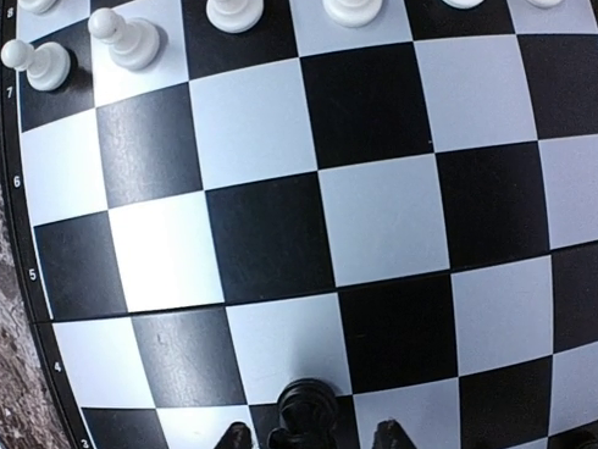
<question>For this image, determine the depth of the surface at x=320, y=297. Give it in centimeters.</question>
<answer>Approximately 11.2cm.</answer>
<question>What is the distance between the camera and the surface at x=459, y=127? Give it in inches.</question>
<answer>4.1in from the camera.</answer>
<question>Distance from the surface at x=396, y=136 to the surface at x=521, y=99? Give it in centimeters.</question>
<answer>Straight line: 3.9cm.</answer>
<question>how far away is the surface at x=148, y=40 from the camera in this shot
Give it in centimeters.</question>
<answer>Roughly 10.6cm from the viewpoint.</answer>
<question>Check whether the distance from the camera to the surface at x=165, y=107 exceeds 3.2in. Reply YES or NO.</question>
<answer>YES</answer>
